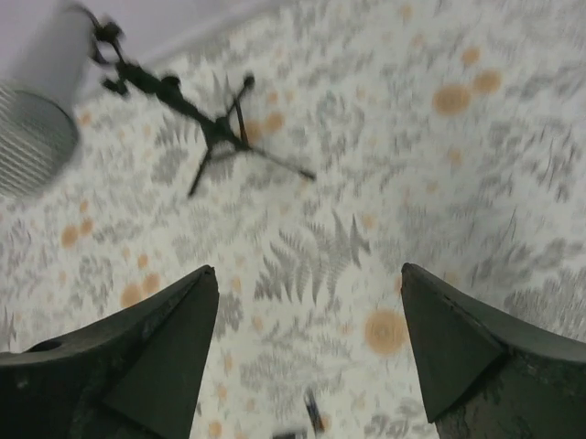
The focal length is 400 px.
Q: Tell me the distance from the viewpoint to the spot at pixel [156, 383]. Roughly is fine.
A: I'd estimate 0.09 metres.
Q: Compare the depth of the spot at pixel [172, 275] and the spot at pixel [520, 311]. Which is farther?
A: Probably the spot at pixel [172, 275].
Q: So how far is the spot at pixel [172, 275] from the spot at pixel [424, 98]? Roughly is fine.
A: 0.40 metres or so.
